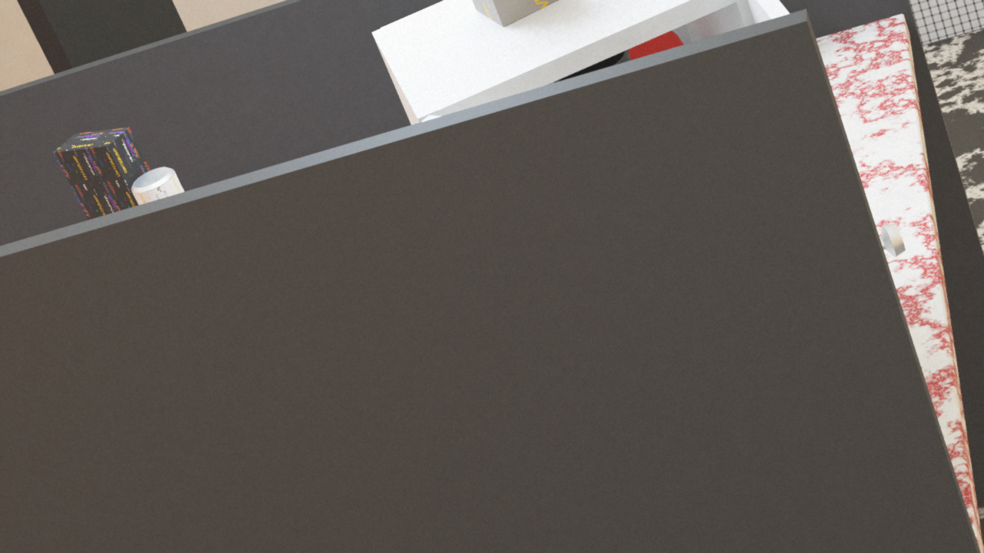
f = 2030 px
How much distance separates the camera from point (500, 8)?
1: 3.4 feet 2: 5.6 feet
2: 5.6 feet
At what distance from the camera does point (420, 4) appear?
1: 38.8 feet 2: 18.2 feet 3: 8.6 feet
3: 8.6 feet
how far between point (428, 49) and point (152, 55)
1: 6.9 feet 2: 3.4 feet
2: 3.4 feet
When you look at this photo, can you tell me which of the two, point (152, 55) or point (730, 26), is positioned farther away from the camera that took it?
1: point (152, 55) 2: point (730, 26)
1: point (152, 55)
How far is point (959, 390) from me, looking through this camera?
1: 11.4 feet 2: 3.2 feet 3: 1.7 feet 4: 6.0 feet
4: 6.0 feet
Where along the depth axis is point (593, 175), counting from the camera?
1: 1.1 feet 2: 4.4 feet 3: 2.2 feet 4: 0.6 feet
2: 4.4 feet
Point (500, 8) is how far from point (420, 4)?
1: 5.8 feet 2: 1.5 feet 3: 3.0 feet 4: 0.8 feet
3: 3.0 feet
